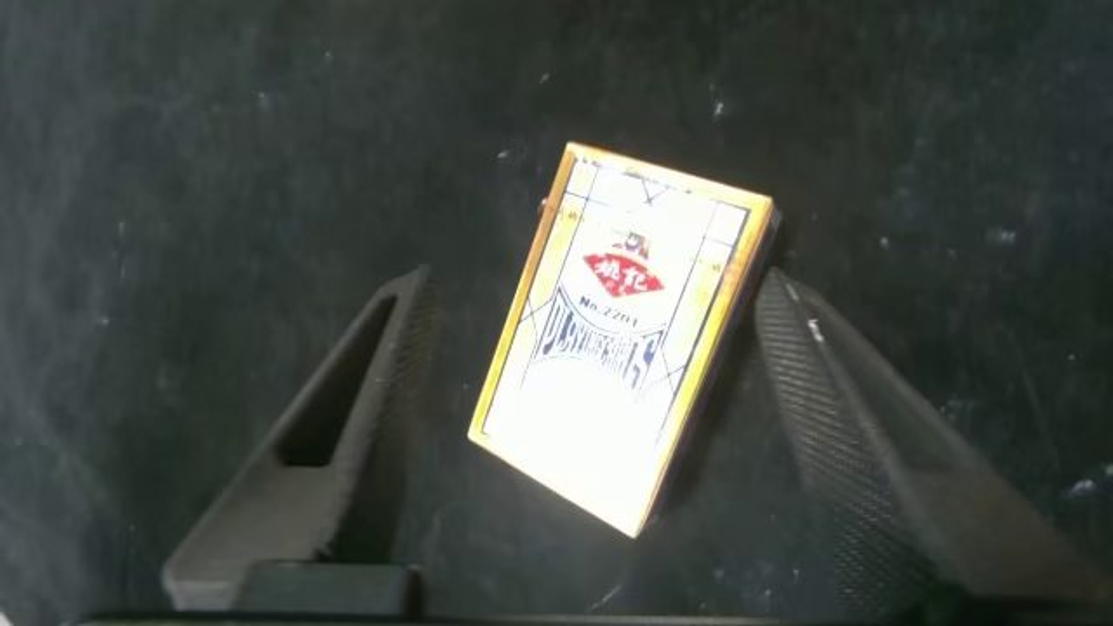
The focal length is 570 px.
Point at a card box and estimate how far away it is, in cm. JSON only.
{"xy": [621, 362], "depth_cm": 15.6}
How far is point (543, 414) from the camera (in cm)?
16.7
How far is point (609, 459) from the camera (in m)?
0.157
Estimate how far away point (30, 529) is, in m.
0.348
